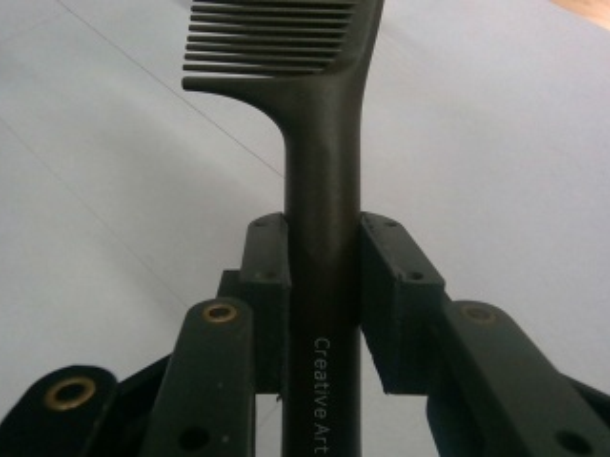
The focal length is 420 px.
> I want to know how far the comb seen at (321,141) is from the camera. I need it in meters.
The camera is 0.084 meters from the comb seen at (321,141).
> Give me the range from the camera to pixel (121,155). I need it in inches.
The depth is 9.6 inches.
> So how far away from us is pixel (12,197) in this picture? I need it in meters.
About 0.222 meters.
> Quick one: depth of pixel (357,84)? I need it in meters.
0.086 meters from the camera.
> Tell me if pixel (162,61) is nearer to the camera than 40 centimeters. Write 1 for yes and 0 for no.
1
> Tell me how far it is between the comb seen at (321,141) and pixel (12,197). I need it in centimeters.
Around 21.6 centimeters.
